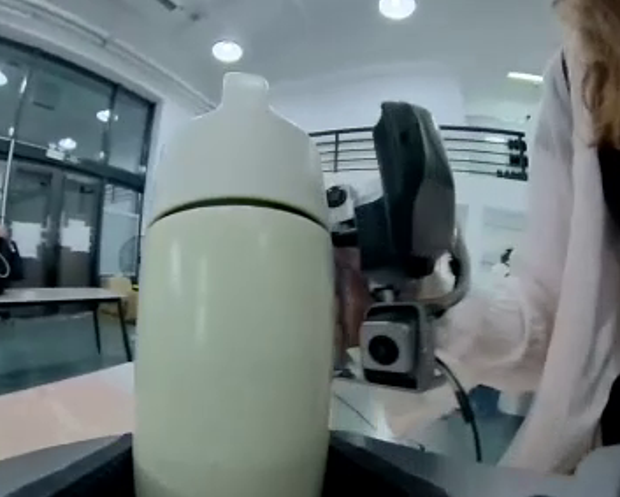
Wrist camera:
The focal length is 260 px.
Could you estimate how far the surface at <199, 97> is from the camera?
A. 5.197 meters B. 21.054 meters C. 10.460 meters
A
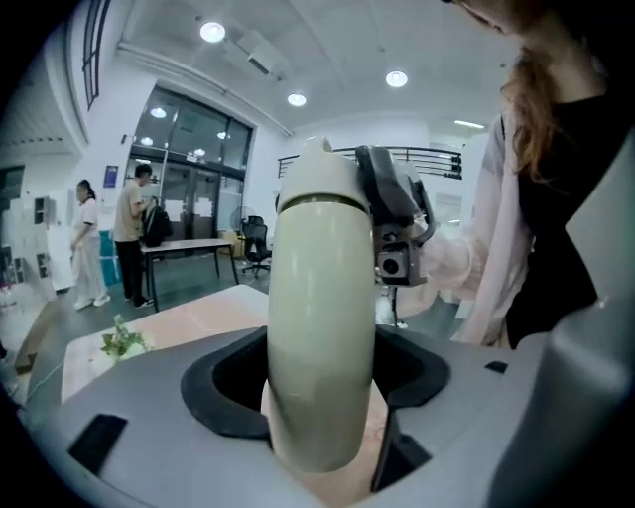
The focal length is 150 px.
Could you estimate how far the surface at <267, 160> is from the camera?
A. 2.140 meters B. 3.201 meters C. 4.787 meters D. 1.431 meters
C
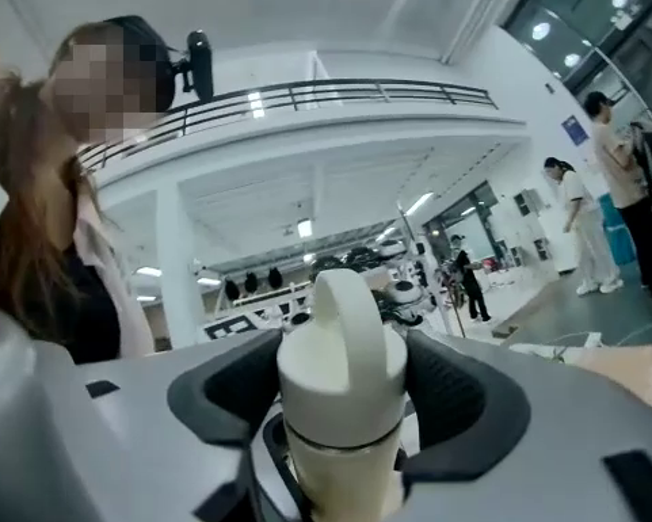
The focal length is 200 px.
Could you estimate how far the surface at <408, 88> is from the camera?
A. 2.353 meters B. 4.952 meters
A
